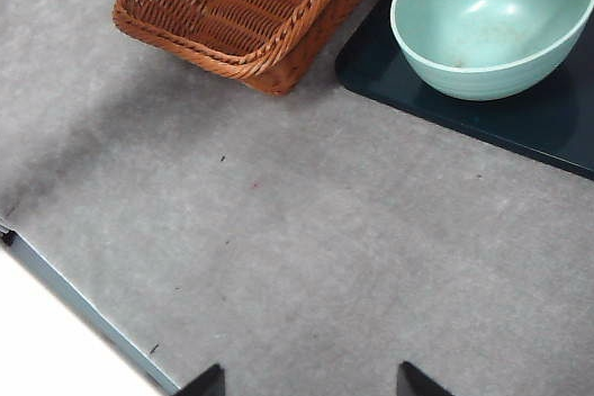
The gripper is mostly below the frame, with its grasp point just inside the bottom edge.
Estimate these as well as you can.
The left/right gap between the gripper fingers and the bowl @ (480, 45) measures 12 cm right.
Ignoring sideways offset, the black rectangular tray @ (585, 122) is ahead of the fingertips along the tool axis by 22 cm.
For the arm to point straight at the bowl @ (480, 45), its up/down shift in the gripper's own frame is 8 cm up.
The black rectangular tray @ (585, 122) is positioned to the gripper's right.
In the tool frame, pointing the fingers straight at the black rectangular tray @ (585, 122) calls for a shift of 17 cm right and 4 cm up.
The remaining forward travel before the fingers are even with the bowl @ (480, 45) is 29 cm.
